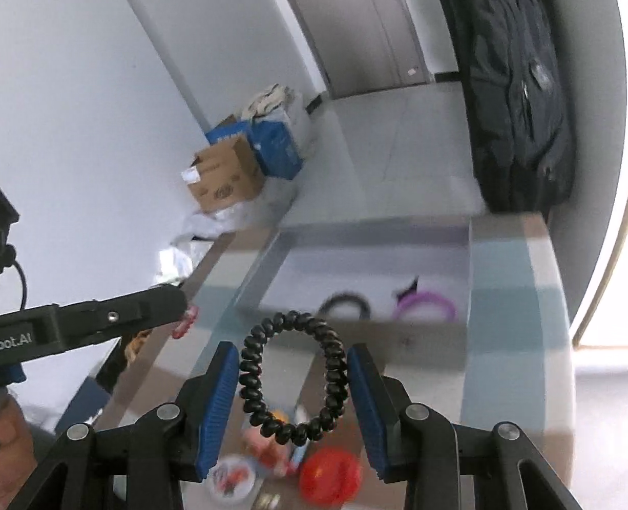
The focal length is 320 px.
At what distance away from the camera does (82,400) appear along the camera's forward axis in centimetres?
72.7

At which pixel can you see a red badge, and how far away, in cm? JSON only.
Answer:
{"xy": [329, 473], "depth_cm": 17.4}

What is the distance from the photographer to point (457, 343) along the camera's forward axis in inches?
7.09

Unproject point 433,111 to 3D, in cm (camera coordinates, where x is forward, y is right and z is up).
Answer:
(163.7, 71.3, 84.9)

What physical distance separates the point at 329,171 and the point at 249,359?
1398mm

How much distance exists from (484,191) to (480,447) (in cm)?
52.6

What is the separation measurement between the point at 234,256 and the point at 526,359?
0.361 m

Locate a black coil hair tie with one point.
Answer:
(293, 376)

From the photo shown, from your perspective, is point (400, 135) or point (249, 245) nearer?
point (249, 245)

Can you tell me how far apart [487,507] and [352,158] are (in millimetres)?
1529

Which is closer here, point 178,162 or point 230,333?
point 230,333

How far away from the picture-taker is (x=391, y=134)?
5.095ft

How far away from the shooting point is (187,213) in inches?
49.90

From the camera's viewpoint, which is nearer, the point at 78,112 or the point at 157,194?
the point at 78,112

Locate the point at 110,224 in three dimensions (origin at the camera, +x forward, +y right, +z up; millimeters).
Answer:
(951, -719, 118)

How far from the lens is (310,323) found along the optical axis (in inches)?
5.12

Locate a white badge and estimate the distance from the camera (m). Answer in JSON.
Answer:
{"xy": [232, 479], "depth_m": 0.187}

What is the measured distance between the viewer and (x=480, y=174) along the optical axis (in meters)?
0.472

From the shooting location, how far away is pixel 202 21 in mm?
1255

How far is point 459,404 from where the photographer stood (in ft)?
0.605
